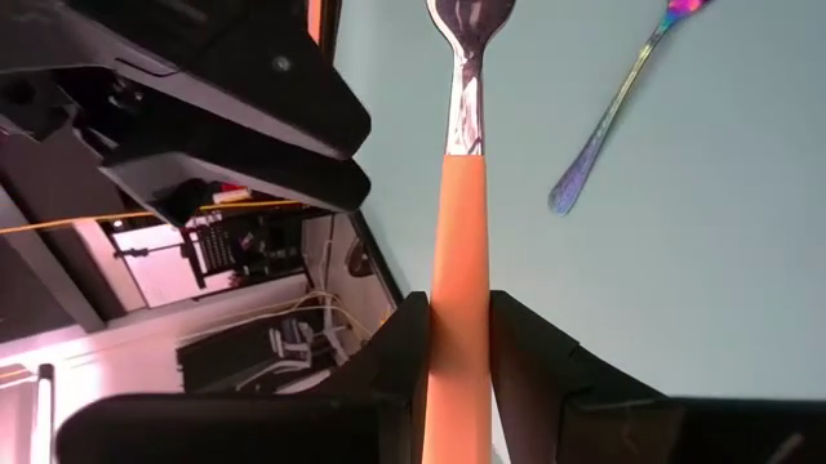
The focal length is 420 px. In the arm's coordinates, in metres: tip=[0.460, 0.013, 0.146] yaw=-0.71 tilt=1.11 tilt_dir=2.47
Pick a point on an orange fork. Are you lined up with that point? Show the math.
Orange fork: pixel (463, 244)
Where the gripper would land if lowered vertically: (768, 220)
Offset right in the picture ≈ 0.007 m, ignoring height (the point only appears left of the landing spot because of the viewpoint)
Offset up in the picture ≈ 0.021 m, ignoring height (the point only appears below the landing spot because of the viewpoint)
Picture right, in the arm's axes = (cos(yaw), sin(yaw)) = (cos(-0.71), sin(-0.71)) = (0.758, -0.652)
Picture up, in the arm's axes = (-sin(yaw), cos(yaw)) = (0.652, 0.758)
Move = offset right × picture right + offset up × picture up = 0.007 × (0.758, -0.652) + 0.021 × (0.652, 0.758) = (0.019, 0.011) m
Goal = tip + move = (0.460, 0.013) + (0.019, 0.011) = (0.479, 0.024) m
Length of the move = √(0.019² + 0.011²) = 0.022 m
Lined up (within 0.02 m)? 0.022 ≥ 0.02, so no
